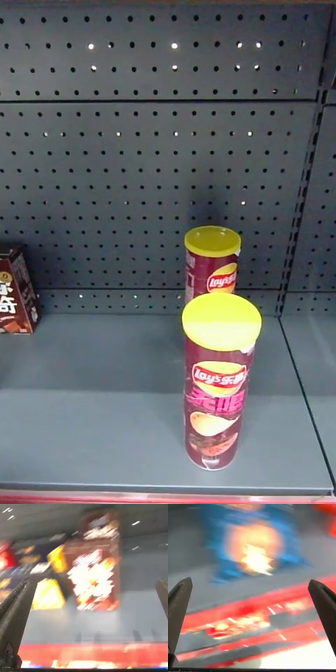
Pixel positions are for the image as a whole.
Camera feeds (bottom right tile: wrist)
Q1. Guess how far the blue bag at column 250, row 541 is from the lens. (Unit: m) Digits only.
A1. 0.269

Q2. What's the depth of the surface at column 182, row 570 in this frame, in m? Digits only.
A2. 0.371

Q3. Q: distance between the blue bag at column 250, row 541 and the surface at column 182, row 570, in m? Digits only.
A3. 0.204

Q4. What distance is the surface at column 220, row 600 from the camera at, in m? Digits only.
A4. 0.323

